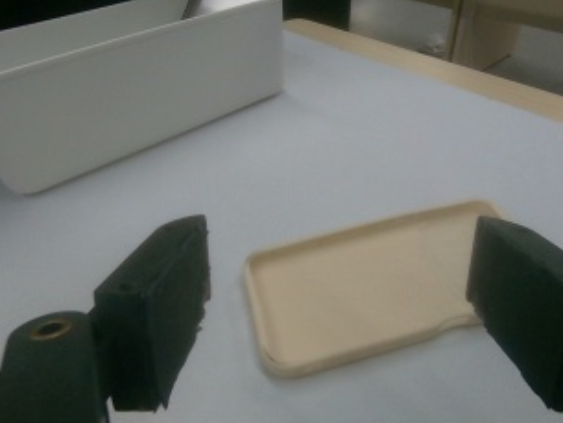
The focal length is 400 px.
- Need the closer of the spot at (298, 399) and the beige case located at (366, 289) to the camera.
(a) the beige case located at (366, 289)
(b) the spot at (298, 399)
- b
- Need the closer of the spot at (59, 266) and the spot at (473, 104) to the camera.
(a) the spot at (59, 266)
(b) the spot at (473, 104)
- a
- Need the closer of the spot at (491, 418) and the spot at (453, 233) to the camera.
(a) the spot at (453, 233)
(b) the spot at (491, 418)
- b
- Need the closer of the spot at (109, 235) and the spot at (239, 344) to the camera.
(a) the spot at (239, 344)
(b) the spot at (109, 235)
- a
- What's the 3D distance the beige case located at (366, 289) to the spot at (59, 266)?
(a) 313 mm
(b) 195 mm
- b
